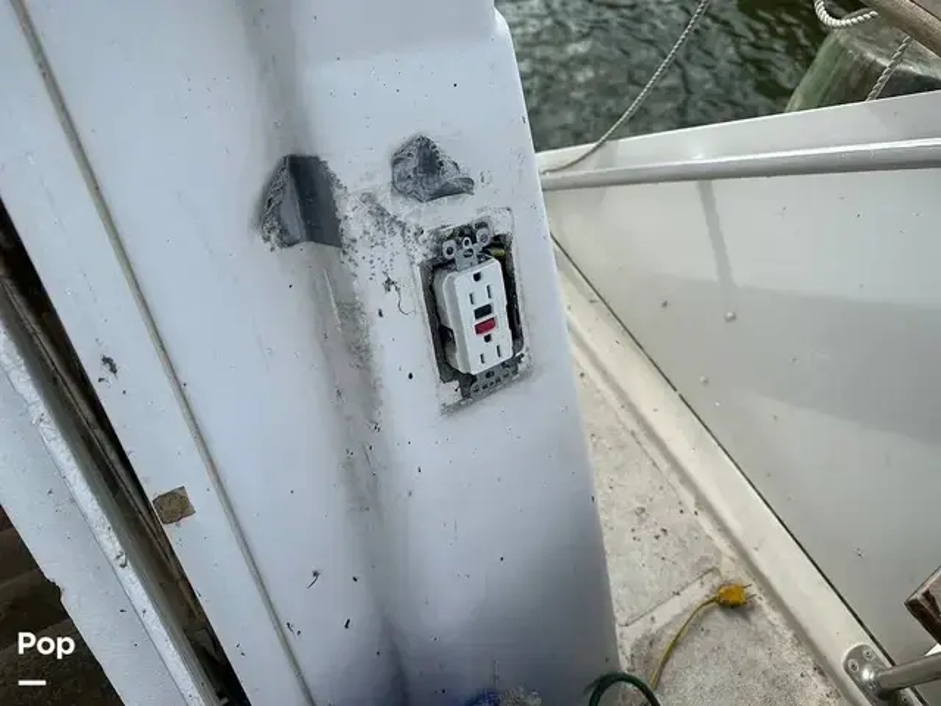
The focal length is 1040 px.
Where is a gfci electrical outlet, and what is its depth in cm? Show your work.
Pixel: (474, 315)
Edges: (469, 266), (481, 371)
Apparent size = sqrt((481 - 469)^2 + (371 - 266)^2) = 106 px
Real size: about 6.7 cm
Depth = focal length * real size / apparent size = 1040 * 6.7 / 106 = 65.7 cm
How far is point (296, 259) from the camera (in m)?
0.640
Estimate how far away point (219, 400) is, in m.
0.642
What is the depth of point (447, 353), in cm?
67.9
